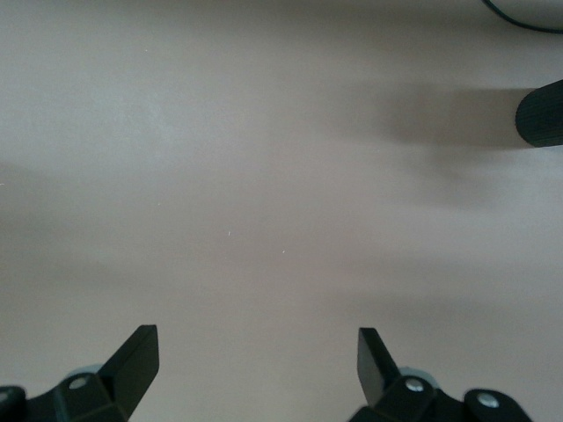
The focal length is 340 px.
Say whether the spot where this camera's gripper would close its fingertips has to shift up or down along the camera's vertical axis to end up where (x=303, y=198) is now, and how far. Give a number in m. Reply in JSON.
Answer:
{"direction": "up", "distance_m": 0.084}

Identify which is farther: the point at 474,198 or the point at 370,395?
the point at 474,198

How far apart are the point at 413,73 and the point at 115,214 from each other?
0.561 m

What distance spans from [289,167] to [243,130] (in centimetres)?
10.0

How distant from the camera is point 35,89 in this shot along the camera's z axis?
1.890ft

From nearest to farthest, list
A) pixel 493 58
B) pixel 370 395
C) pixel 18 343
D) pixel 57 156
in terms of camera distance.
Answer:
1. pixel 370 395
2. pixel 493 58
3. pixel 57 156
4. pixel 18 343

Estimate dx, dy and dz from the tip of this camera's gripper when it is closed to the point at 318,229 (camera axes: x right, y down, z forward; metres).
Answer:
(0.071, -0.031, 0.425)

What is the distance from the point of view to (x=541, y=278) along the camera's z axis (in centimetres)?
58.7

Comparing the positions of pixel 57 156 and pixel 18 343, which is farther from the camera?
pixel 18 343

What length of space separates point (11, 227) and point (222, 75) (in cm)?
46.3

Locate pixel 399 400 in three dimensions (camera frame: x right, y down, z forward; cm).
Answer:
(3.4, 5.5, 9.8)

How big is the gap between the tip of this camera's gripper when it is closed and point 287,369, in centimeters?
50.8

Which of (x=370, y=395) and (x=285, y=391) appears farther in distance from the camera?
(x=285, y=391)

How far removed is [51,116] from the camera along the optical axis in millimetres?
580

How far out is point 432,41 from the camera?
55.0 cm

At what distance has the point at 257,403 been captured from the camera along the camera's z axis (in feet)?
2.057

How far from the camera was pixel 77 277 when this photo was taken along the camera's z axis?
2.002 feet

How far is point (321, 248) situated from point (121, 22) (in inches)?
19.94

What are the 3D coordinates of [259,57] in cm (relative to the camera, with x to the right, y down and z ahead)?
(-4.1, -25.6, 56.1)

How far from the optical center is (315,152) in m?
0.575

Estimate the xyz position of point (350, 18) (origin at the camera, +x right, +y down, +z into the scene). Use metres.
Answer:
(0.109, -0.315, 0.550)

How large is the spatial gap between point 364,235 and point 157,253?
0.366 metres

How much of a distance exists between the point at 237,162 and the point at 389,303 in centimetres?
36.2

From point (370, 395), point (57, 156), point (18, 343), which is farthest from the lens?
point (18, 343)

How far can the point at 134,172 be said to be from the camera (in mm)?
587

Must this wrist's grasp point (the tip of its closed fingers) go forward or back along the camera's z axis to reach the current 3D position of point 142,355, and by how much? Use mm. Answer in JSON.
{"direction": "back", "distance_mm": 30}

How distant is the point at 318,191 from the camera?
0.582m
